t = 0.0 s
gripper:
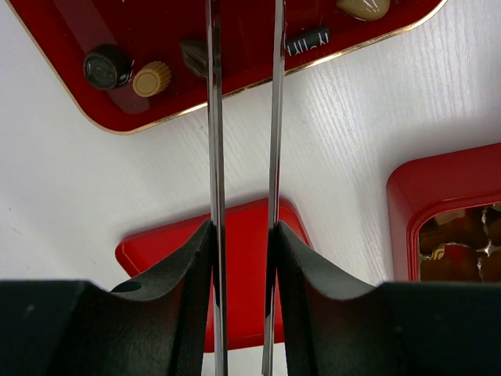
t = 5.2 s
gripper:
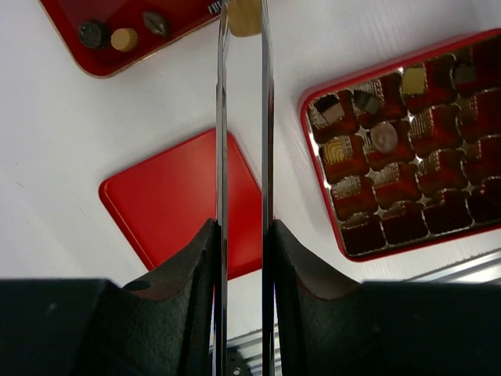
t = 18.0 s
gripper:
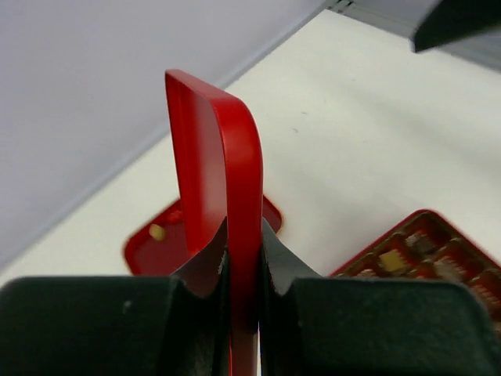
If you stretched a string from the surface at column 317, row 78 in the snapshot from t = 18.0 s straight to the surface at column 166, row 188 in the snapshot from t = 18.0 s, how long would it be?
36.2 cm
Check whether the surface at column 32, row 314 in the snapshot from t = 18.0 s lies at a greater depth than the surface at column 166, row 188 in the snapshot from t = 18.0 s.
Nope
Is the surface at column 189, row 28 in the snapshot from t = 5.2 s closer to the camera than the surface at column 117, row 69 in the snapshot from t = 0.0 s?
Nope
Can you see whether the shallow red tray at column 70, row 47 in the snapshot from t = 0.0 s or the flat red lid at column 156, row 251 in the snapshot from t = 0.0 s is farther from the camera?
The flat red lid
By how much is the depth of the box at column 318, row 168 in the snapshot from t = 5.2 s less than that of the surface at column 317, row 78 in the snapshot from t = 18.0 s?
30.9 cm
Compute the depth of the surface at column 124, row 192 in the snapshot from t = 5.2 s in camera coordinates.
37.8 cm
